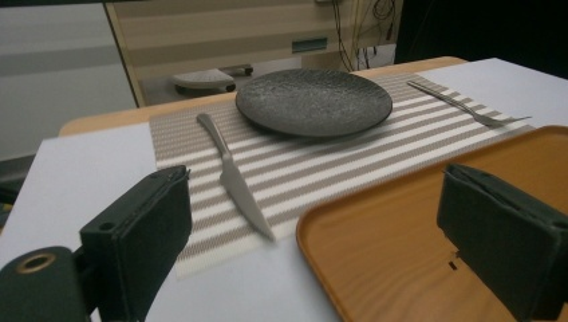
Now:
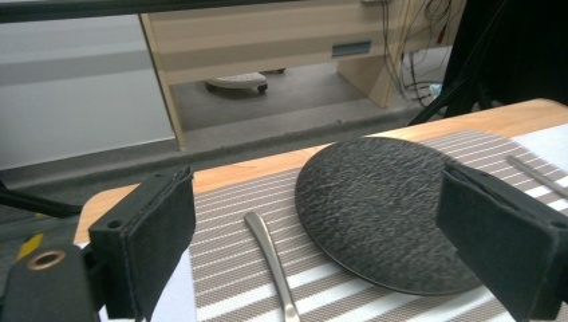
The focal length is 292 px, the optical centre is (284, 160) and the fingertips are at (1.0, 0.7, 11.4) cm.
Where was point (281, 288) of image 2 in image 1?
[221, 148]
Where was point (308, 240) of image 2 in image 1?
[247, 127]
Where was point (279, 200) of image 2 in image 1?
[226, 109]
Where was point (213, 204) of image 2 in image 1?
[172, 118]
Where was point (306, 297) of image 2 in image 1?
[240, 152]
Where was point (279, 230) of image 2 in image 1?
[224, 123]
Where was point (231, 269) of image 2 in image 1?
[184, 143]
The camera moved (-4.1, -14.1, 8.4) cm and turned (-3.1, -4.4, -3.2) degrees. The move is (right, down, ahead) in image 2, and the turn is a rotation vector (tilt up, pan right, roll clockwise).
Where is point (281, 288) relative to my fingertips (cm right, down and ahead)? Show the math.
Match in image 1: (221, 148)
Lens distortion: small
With the camera's turn undone = (221, 148) rotated by (3.1, 4.4, 3.2) degrees = (245, 130)
Shift in y = 130 - 288 = -158 px
Pixels from centre = 130 - 160 = -30 px
Depth = (focal length × move down - pixels from centre × move ahead) / shift = (292 × (-14.1) - (-30) × 8.4) / (-158) = (-4117.2 - (-252)) / (-158) = -3865.2 / (-158) = 24.5 cm
Right of the camera = (x - centre x) × depth / focal length = (281 - 284) × 24.5 / 292 = -0.3 cm
Down from the camera = (y - centre y) × depth / focal length = (288 - 160) × 24.5 / 292 = 10.7 cm
Offset = (right, down, depth) - fingertips = (-0.3, 10.7, 24.5) - (1.0, 0.7, 11.4) = (-1.3, 10.0, 13.1) cm
Would the fingertips close on that exact spot? no
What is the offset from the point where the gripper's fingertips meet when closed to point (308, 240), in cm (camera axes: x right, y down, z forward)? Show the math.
Match in image 1: (247, 127)
Lens distortion: small
With the camera's turn undone = (247, 127) rotated by (3.1, 4.4, 3.2) degrees = (272, 110)
Shift in y = 110 - 240 = -130 px
Pixels from centre = 110 - 160 = -50 px
Depth = (focal length × move down - pixels from centre × move ahead) / shift = (292 × (-14.1) - (-50) × 8.4) / (-130) = (-4117.2 - (-420)) / (-130) = -3697.2 / (-130) = 28.4 cm
Right of the camera = (x - centre x) × depth / focal length = (308 - 284) × 28.4 / 292 = 2.3 cm
Down from the camera = (y - centre y) × depth / focal length = (240 - 160) × 28.4 / 292 = 7.8 cm
Offset = (right, down, depth) - fingertips = (2.3, 7.8, 28.4) - (1.0, 0.7, 11.4) = (1.3, 7.1, 17.0) cm
Would the fingertips close on that exact spot? no
